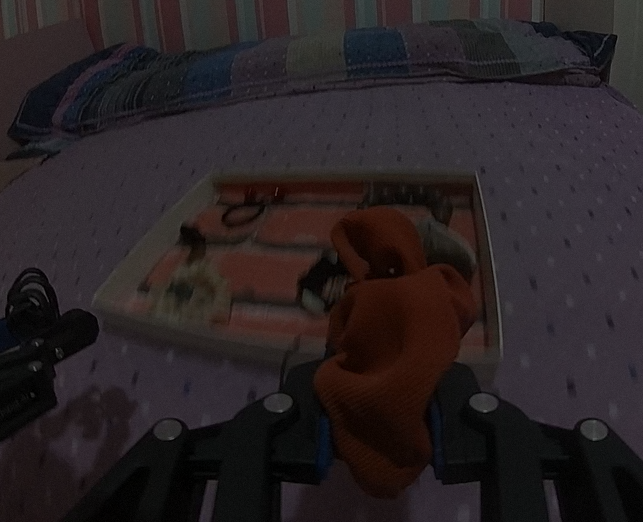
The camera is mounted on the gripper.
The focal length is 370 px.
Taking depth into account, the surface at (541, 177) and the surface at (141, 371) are 47.6 centimeters apart.
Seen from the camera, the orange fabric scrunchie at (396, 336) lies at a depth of 8.0 centimeters.
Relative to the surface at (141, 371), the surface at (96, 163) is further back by 48.1 centimeters.
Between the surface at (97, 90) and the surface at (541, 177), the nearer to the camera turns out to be the surface at (541, 177).
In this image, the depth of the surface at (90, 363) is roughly 27.0 centimeters.
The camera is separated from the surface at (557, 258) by 27.9 centimeters.
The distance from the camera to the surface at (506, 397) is 19.6 centimeters.
